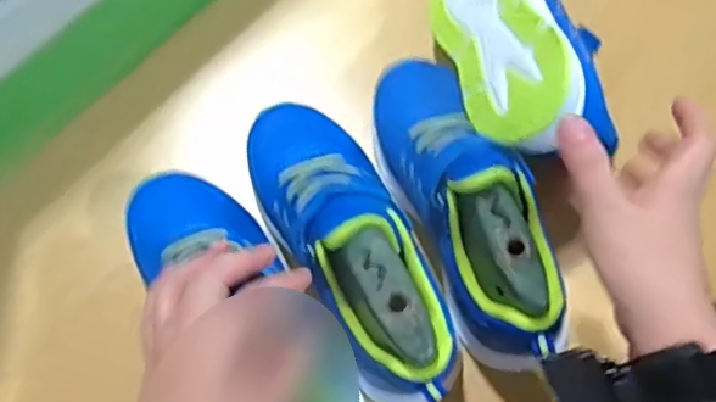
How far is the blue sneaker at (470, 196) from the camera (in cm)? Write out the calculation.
Edges: (403, 60), (547, 356)
Actual size across the view ≈ 22.5 cm
Size in the image = √((547 − 403)² + (356 − 60)²) = 329 px
Focal length ≈ 680 px
Depth = focal length × actual size ÷ size in the image = 680 × 22.5 ÷ 329 = 46.5 cm
